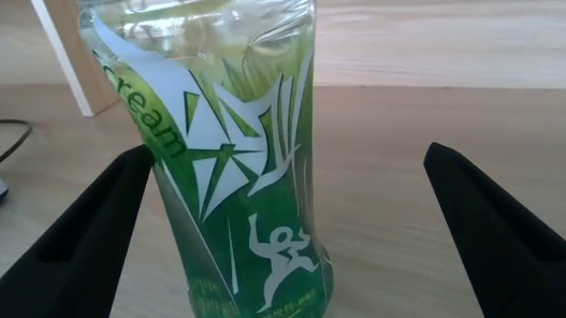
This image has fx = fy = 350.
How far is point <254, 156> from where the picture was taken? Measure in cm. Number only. 10.0
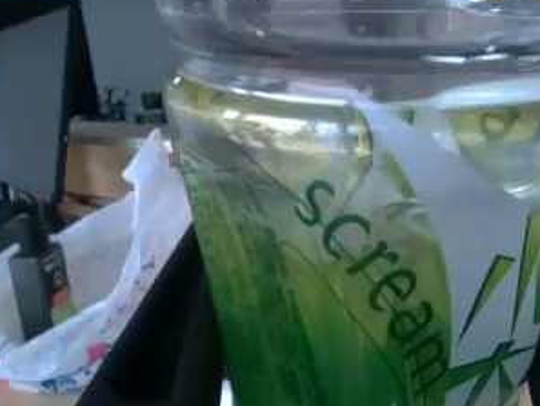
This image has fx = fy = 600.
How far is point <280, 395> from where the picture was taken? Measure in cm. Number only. 8.7
